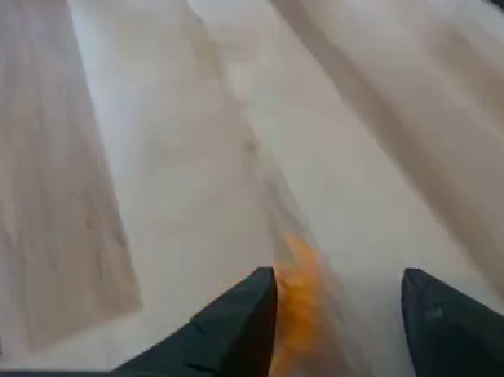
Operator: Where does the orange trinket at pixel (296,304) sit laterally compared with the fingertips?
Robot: left by 12 millimeters
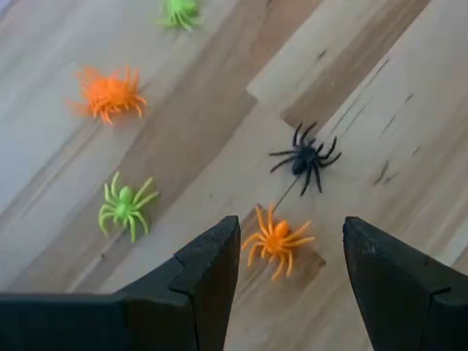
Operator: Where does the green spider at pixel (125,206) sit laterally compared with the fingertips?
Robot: left by 82 millimeters
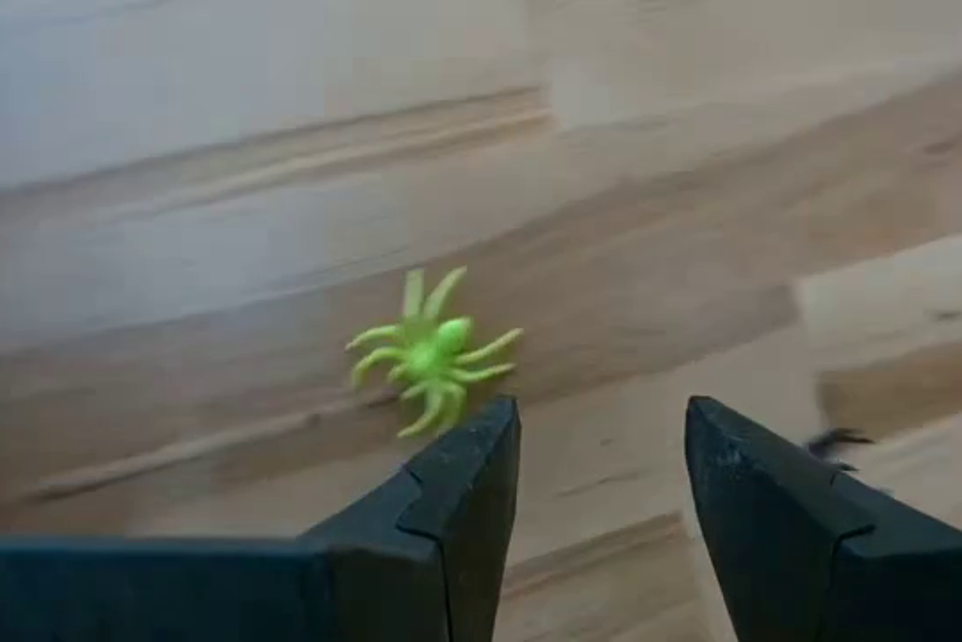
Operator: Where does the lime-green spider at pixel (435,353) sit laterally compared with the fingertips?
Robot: left by 36 millimeters
